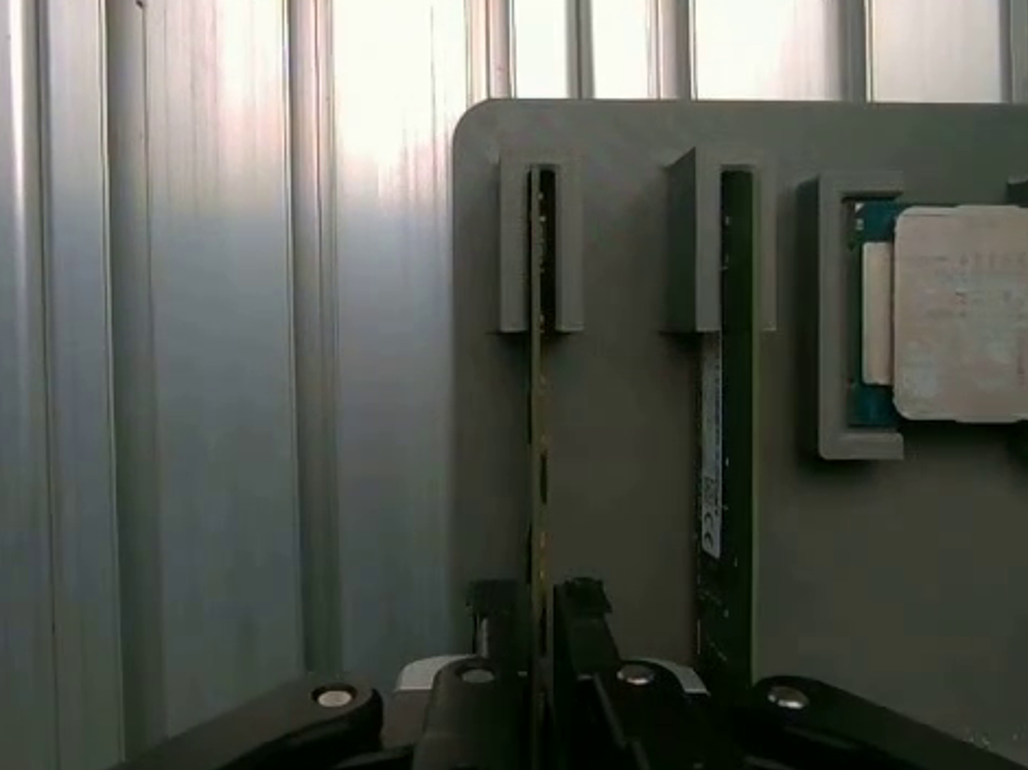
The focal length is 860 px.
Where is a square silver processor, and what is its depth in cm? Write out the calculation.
Pixel: (996, 316)
Edges: (994, 206), (994, 423)
Size in the image = 423 - 206 = 217 px
Actual size ≈ 4.3 cm
Depth = focal length * actual size / size in the image = 860 * 4.3 / 217 = 17.0 cm
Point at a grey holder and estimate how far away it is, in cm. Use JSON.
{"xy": [626, 453], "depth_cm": 18.2}
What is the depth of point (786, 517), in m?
0.183
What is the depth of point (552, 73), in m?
0.189
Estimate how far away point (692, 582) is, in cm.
18.2
